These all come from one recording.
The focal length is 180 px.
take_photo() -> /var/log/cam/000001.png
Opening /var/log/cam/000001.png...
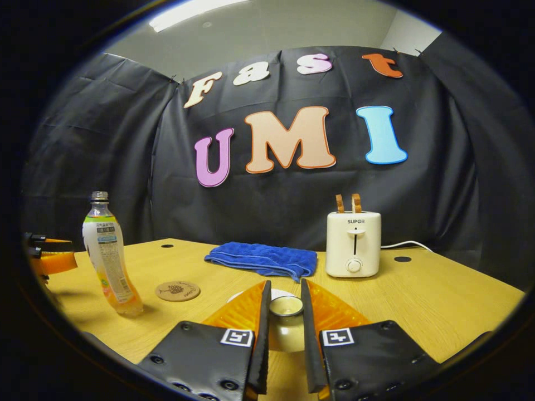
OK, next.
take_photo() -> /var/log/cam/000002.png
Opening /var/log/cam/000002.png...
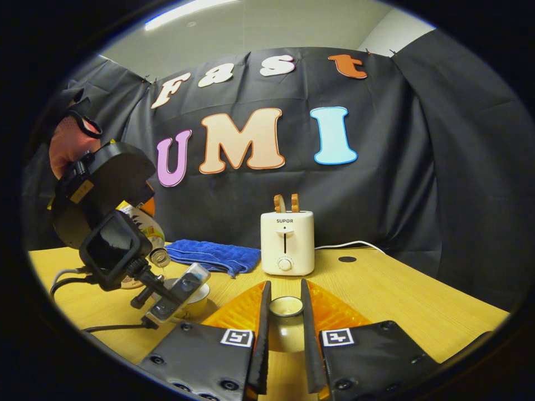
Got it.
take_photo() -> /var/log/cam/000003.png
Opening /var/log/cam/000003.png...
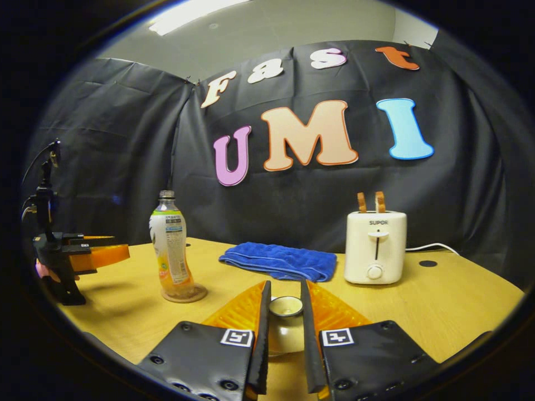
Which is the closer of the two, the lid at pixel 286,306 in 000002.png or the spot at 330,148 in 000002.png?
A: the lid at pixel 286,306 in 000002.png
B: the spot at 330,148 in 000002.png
A
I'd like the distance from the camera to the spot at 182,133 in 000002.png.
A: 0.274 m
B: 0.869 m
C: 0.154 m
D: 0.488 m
B
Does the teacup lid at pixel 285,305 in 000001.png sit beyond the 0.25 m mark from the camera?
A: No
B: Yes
A
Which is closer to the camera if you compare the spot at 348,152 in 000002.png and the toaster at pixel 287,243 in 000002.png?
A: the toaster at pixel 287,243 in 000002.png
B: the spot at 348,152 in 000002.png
A
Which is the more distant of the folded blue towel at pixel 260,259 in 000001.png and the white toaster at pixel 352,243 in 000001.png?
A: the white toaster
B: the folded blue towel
B
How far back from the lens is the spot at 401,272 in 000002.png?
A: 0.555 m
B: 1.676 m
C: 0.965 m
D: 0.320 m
D
